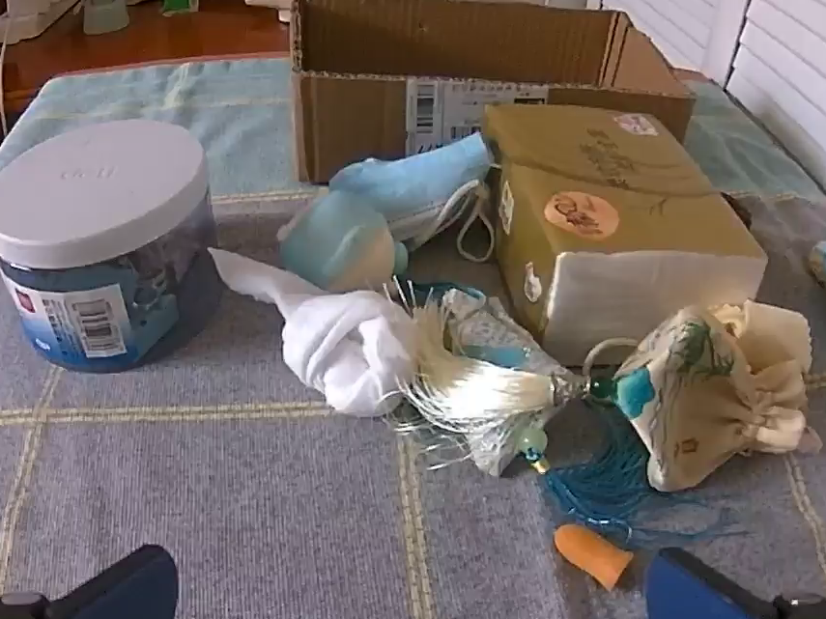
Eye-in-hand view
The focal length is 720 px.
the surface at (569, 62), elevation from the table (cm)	3
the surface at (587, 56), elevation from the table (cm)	3
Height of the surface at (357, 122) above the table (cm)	4
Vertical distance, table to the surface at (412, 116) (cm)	4
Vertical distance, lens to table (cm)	21
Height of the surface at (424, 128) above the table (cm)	4
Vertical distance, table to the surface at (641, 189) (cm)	6
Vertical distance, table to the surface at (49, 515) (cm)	0
